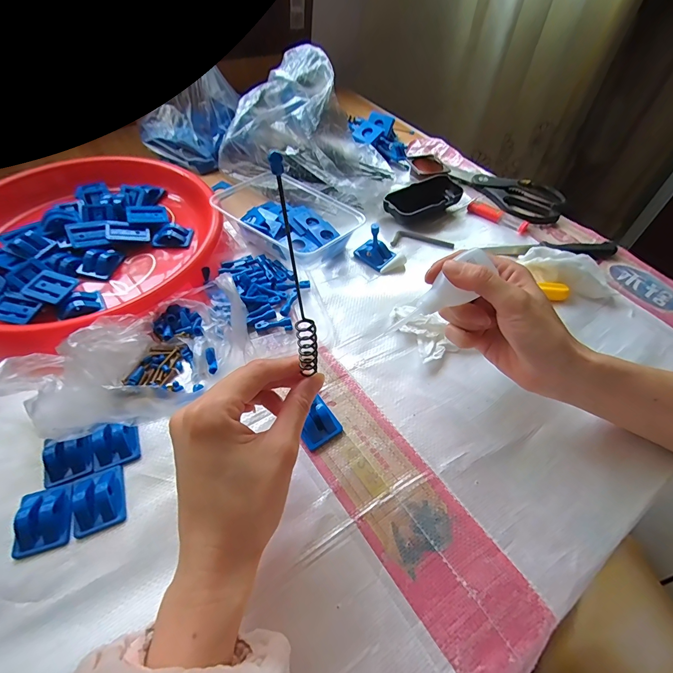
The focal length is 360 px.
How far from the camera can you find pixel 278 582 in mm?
239

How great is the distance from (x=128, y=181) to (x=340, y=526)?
52.3 centimetres

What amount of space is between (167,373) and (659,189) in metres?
2.18

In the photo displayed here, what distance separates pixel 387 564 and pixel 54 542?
0.24 meters

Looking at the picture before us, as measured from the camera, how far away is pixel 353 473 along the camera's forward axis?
0.29m

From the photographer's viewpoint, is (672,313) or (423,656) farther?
(672,313)

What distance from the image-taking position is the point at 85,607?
0.788ft

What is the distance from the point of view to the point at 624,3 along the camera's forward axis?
1.00m

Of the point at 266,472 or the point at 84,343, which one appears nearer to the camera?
the point at 266,472

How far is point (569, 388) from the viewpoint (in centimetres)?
26.4

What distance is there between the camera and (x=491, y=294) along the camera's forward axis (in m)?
0.26

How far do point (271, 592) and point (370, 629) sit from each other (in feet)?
0.23

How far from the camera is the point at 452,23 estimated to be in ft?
3.00

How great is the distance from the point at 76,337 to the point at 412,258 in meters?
0.35

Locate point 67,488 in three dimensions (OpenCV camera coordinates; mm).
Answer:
(-205, 116, 281)

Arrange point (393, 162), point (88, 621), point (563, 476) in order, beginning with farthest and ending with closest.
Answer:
point (393, 162)
point (563, 476)
point (88, 621)

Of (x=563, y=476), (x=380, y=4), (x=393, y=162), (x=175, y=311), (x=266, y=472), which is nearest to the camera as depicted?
(x=266, y=472)

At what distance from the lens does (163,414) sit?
1.033 ft

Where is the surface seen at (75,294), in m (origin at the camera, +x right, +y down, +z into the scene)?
(-0.272, -0.044, 0.391)

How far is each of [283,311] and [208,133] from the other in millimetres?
348

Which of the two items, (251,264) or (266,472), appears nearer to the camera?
(266,472)

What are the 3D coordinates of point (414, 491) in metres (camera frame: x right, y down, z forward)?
(0.062, 0.123, 0.278)

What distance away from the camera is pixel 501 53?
0.92 m
